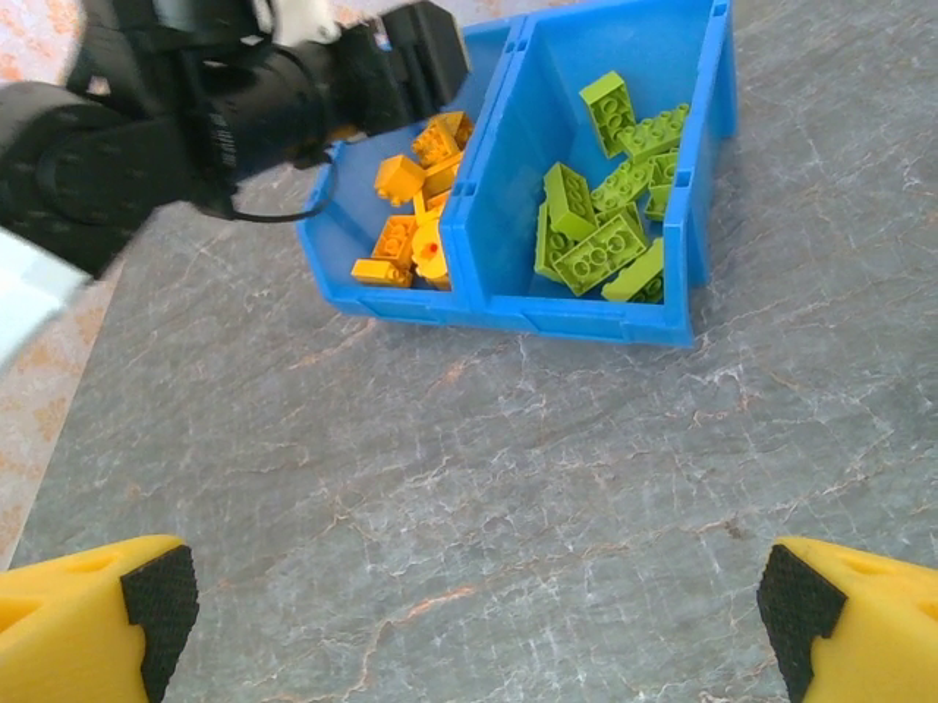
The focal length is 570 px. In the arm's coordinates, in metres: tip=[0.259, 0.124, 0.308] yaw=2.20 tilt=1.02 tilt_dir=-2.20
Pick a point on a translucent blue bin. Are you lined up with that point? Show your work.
Translucent blue bin: at (669, 47)
Going straight down, the gripper lands at: (706, 625)
Offset right in the image ≈ 0.053 m, ignoring height (the point only appears left of the landing spot because of the viewpoint)
Offset up in the image ≈ 0.386 m
Image right, in the arm's axes = (cos(yaw), sin(yaw)) = (cos(2.20), sin(2.20)) = (-0.589, 0.808)
Image up, in the arm's axes = (-sin(yaw), cos(yaw)) = (-0.808, -0.589)
Move = offset right × image right + offset up × image up = 0.053 × (-0.589, 0.808) + 0.386 × (-0.808, -0.589) = (-0.343, -0.185) m
New position = tip + move = (0.259, 0.124) + (-0.343, -0.185) = (-0.084, -0.061) m
Length of the move = √((-0.343)² + (-0.185)²) = 0.390 m
Lined up (within 0.02 m)? 0.390 ≥ 0.02, so no
